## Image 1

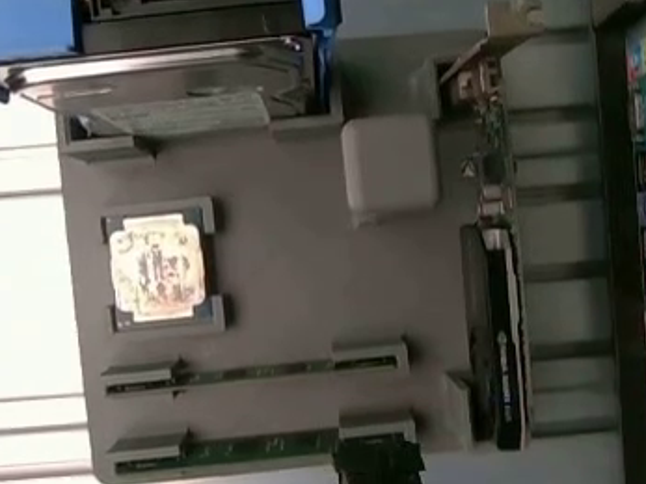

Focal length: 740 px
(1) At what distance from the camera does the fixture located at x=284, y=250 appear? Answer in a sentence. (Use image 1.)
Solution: Seen from the camera, the fixture located at x=284, y=250 lies at a depth of 0.360 metres.
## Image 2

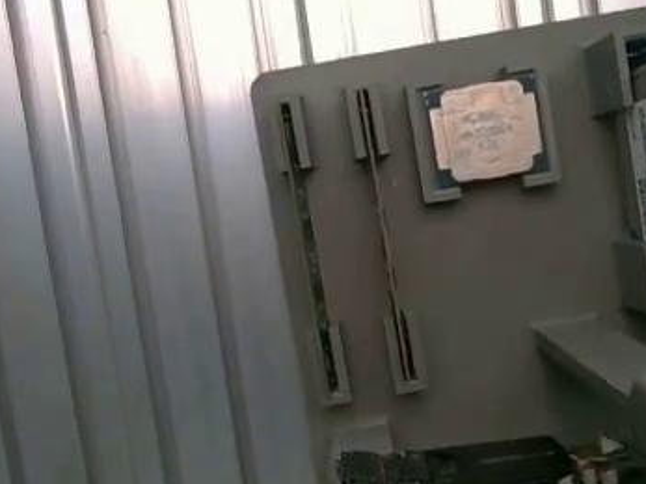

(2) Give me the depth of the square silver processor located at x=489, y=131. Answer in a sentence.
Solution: The camera sees the square silver processor located at x=489, y=131 at a depth of 0.337 metres.
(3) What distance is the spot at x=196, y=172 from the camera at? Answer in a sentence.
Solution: Relative to the camera, the spot at x=196, y=172 sits at a depth of 0.367 metres.
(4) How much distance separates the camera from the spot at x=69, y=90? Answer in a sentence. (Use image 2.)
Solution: The photo places the spot at x=69, y=90 at a depth of 0.365 metres.
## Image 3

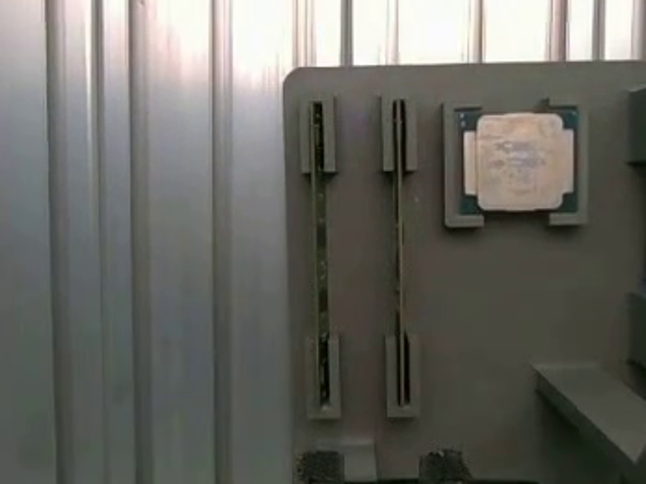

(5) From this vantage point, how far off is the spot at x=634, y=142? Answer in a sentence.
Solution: The distance from the camera to the spot at x=634, y=142 is 0.332 metres.
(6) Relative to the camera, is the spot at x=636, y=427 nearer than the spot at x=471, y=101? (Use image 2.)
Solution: yes
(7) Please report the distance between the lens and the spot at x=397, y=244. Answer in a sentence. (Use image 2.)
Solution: The depth of the spot at x=397, y=244 is 0.355 metres.
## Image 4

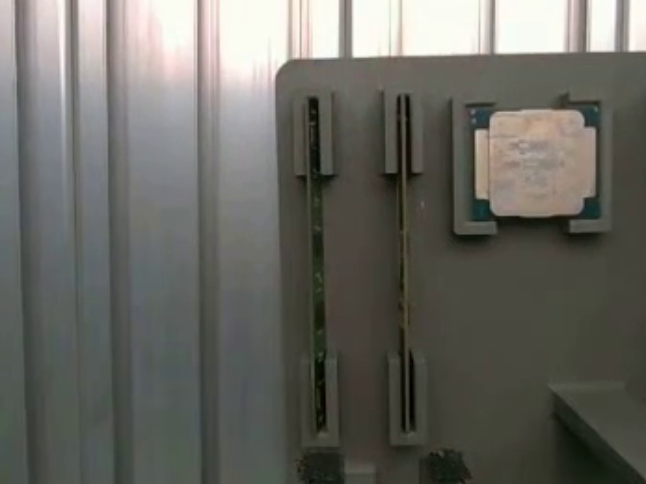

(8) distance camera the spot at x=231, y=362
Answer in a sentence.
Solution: The spot at x=231, y=362 appears at a camera distance of 0.326 metres.
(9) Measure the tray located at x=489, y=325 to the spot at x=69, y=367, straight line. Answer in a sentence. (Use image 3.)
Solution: Measured in 3D, the distance from the tray located at x=489, y=325 to the spot at x=69, y=367 is 0.204 metres.
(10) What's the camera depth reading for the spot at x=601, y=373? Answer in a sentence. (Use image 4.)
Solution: From the look of it, the spot at x=601, y=373 is 0.314 metres from the camera.
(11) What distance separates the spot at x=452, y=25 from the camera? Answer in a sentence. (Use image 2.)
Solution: Seen from the camera, the spot at x=452, y=25 lies at a depth of 0.355 metres.
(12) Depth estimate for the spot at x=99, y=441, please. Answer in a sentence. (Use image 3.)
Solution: Along the camera's viewing axis, the spot at x=99, y=441 is 0.363 metres out.
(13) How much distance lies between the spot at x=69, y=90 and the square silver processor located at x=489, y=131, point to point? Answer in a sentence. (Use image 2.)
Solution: The segment joining the spot at x=69, y=90 and the square silver processor located at x=489, y=131 has a length of 0.206 metres.
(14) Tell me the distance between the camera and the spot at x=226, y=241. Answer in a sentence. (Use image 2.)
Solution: The range from the camera to the spot at x=226, y=241 is 0.366 metres.
